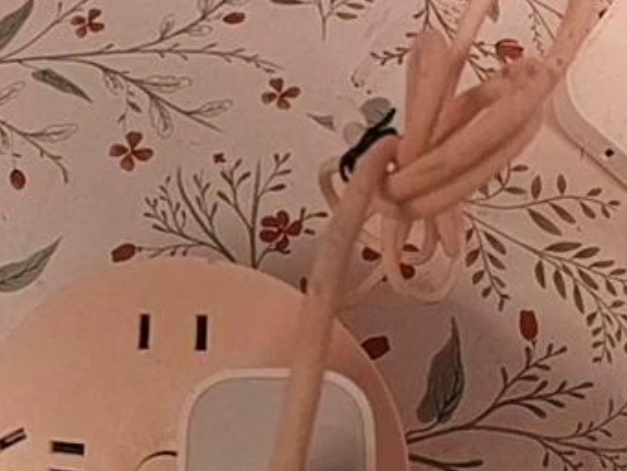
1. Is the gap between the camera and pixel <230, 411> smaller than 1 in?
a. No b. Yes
a. No
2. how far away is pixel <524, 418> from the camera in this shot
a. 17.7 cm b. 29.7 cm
a. 17.7 cm
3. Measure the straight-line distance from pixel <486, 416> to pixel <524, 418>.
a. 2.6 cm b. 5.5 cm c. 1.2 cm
c. 1.2 cm
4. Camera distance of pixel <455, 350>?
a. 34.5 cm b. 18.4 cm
b. 18.4 cm
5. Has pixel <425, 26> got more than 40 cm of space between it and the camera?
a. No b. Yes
a. No
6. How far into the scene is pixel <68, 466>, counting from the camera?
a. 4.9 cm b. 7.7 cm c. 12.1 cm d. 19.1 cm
c. 12.1 cm
